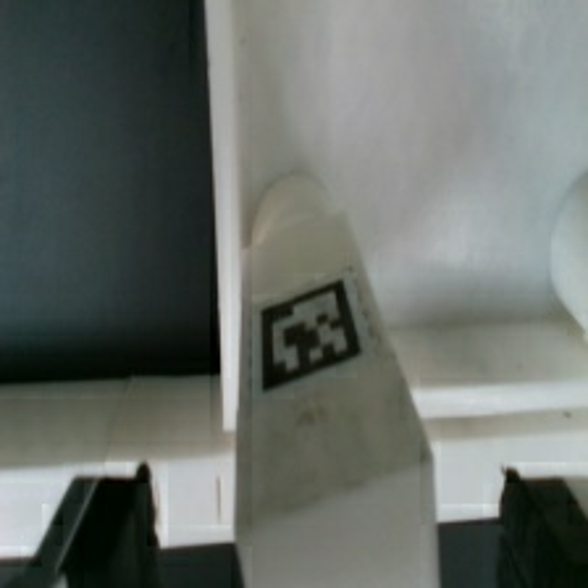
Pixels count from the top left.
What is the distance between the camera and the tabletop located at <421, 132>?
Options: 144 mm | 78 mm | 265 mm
144 mm
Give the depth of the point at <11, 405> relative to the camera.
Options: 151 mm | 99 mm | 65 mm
151 mm
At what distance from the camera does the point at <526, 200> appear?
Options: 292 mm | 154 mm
154 mm
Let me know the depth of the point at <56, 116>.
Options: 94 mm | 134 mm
134 mm
